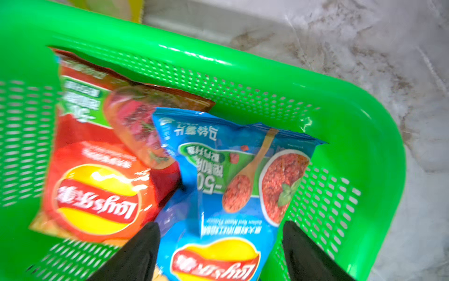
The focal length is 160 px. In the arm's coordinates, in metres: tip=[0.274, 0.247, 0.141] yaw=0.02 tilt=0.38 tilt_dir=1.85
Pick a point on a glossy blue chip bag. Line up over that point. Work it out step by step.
Glossy blue chip bag: at (244, 165)
Where the gripper would land: (226, 203)
Offset right in the picture ≈ 0.015 m
Offset up in the picture ≈ 0.027 m
Picture right, in the arm's axes = (cos(yaw), sin(yaw)) = (cos(0.02), sin(0.02)) = (1.000, 0.020)
Picture up, in the arm's axes = (-sin(yaw), cos(yaw)) = (-0.020, 1.000)
Move = offset right × picture right + offset up × picture up = 0.015 × (1.000, 0.020) + 0.027 × (-0.020, 1.000) = (0.014, 0.027) m
Goal = tip + move = (0.274, 0.247) + (0.014, 0.027) = (0.288, 0.274) m
Length of the move = √(0.014² + 0.027²) = 0.030 m
Lined up before moving (within 0.02 m)? 0.030 ≥ 0.02, so no
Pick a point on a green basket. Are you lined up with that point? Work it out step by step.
Green basket: at (343, 205)
Where the gripper would land: (226, 203)
Offset right in the picture ≈ 0.105 m
Offset up in the picture ≈ -0.008 m
Picture right, in the arm's axes = (cos(yaw), sin(yaw)) = (cos(0.02), sin(0.02)) = (1.000, 0.020)
Picture up, in the arm's axes = (-sin(yaw), cos(yaw)) = (-0.020, 1.000)
Move = offset right × picture right + offset up × picture up = 0.105 × (1.000, 0.020) + (-0.008) × (-0.020, 1.000) = (0.105, -0.006) m
Goal = tip + move = (0.274, 0.247) + (0.105, -0.006) = (0.379, 0.241) m
Length of the move = √(0.105² + (-0.006)²) = 0.105 m
Lined up (within 0.02 m)? 0.105 ≥ 0.02, so no
